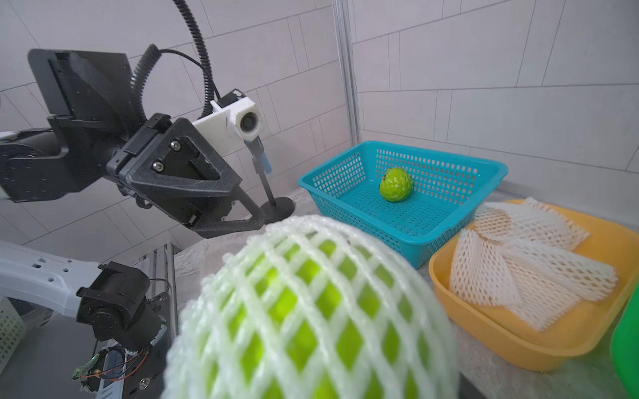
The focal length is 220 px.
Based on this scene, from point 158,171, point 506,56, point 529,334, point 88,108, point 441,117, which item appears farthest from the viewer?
point 441,117

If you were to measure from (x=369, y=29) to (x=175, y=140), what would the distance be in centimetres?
67.8

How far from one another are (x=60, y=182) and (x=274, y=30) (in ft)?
2.04

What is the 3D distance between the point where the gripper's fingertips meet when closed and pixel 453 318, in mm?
306

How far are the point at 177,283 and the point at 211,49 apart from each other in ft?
1.83

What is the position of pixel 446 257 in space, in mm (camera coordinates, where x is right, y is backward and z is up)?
(207, -338, -65)

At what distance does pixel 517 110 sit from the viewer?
0.44 meters

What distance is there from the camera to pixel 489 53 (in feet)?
1.43

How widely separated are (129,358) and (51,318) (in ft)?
1.08

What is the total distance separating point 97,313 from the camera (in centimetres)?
32.8

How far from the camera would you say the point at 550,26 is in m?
0.36

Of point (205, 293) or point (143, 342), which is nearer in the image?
point (205, 293)

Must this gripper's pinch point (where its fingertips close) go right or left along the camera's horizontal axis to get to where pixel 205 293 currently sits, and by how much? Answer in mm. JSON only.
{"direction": "left", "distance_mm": 33}

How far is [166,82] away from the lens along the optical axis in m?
0.56

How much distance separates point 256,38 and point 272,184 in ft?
1.30

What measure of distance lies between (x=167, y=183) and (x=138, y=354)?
0.38 meters

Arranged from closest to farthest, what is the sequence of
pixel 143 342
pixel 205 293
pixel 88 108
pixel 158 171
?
1. pixel 205 293
2. pixel 158 171
3. pixel 88 108
4. pixel 143 342

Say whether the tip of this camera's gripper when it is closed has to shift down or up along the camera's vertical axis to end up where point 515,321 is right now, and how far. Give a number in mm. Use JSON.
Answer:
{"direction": "down", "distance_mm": 83}

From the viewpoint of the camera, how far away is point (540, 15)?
1.197 feet

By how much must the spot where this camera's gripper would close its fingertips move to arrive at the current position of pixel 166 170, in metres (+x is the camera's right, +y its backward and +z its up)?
(-0.122, -0.095, 0.084)

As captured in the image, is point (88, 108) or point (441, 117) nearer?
point (88, 108)

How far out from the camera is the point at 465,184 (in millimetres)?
456

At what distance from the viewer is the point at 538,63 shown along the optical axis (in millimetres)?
390

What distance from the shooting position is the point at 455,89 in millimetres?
514

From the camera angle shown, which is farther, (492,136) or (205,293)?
(492,136)

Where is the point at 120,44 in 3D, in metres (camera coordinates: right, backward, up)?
(-0.420, -0.499, 0.348)

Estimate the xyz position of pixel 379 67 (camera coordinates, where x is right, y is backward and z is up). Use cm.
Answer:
(20.7, -65.8, 39.6)
